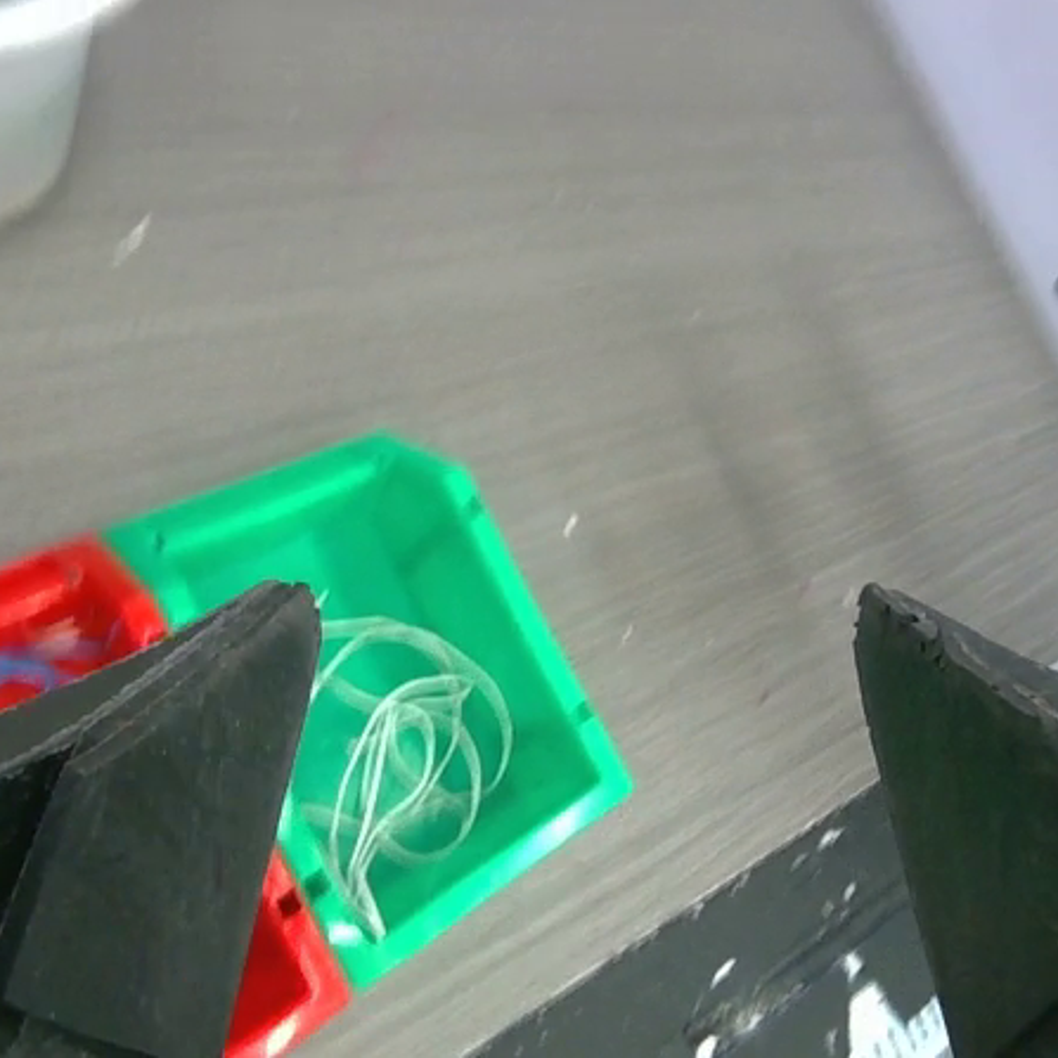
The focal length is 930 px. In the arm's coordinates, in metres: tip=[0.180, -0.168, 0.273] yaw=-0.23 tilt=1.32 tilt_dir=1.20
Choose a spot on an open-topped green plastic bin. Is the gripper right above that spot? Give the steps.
Open-topped green plastic bin: pixel (384, 526)
Where the gripper would land: (270, 779)
Gap right in the image: about 0.032 m
Gap up in the image: about 0.107 m
Image right, in the arm's axes = (cos(yaw), sin(yaw)) = (cos(-0.23), sin(-0.23)) = (0.974, -0.228)
Image up, in the arm's axes = (-sin(yaw), cos(yaw)) = (0.228, 0.974)
Move = gap right * image right + gap up * image up = 0.032 * (0.974, -0.228) + 0.107 * (0.228, 0.974) = (0.056, 0.097) m
New position = tip + move = (0.180, -0.168) + (0.056, 0.097) = (0.236, -0.071) m
Length of the move = sqrt(0.056^2 + 0.097^2) = 0.112 m
Lined up (within 0.02 m)? 0.112 >= 0.02, so no
